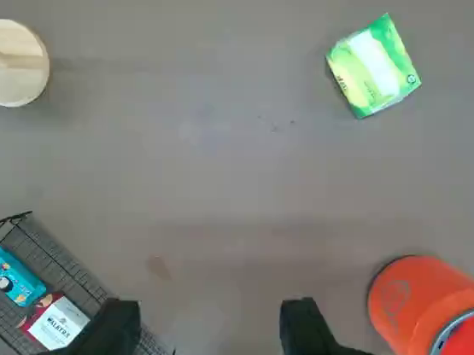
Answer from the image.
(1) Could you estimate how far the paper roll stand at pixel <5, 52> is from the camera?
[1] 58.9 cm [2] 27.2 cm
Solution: 1
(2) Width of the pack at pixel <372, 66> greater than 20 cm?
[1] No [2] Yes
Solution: 1
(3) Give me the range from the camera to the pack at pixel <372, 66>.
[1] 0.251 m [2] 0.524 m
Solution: 2
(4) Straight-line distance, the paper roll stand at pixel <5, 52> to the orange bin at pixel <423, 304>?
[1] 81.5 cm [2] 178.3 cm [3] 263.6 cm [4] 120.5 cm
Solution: 1
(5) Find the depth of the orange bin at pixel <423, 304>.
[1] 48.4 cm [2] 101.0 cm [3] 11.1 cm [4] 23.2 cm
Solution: 1
